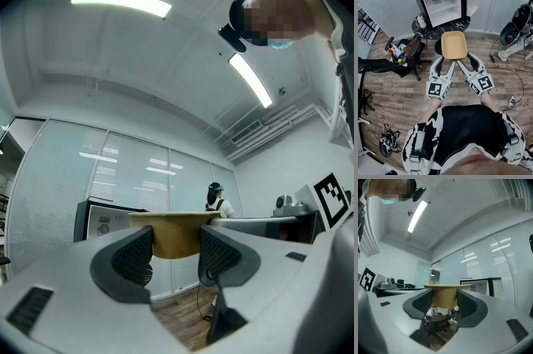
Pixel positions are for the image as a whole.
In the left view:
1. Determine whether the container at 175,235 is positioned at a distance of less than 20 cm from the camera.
Yes.
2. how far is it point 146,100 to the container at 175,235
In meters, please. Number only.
2.836
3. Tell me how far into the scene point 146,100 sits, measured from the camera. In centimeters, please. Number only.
209.2
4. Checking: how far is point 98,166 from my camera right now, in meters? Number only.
1.160
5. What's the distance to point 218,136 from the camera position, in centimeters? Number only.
306.5
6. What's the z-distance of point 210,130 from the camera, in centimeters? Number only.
287.6
